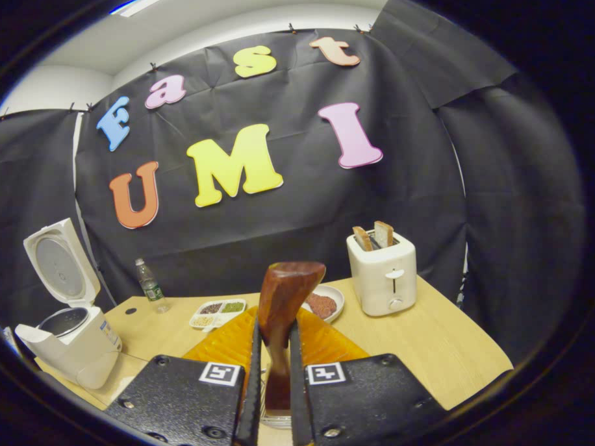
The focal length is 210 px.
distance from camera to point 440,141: 25.8 inches
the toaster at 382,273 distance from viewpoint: 14.1 inches
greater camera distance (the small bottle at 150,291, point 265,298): the small bottle at 150,291
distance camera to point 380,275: 14.2 inches
